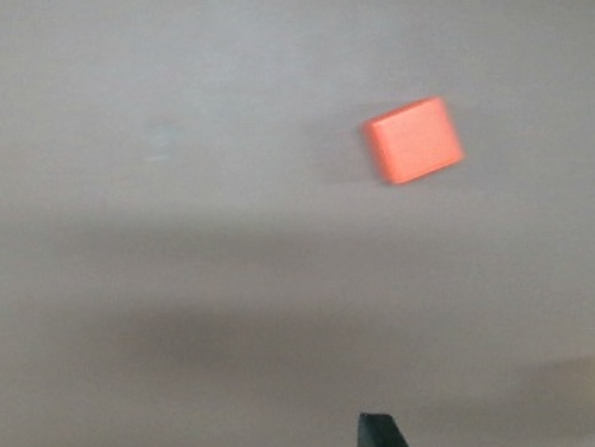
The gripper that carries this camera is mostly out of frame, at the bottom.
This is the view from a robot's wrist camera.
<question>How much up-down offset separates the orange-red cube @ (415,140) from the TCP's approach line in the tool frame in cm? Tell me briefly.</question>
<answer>Estimate: 6.1cm up.</answer>
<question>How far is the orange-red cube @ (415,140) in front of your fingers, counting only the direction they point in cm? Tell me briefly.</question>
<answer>Roughly 32.1cm ahead of the tips.</answer>
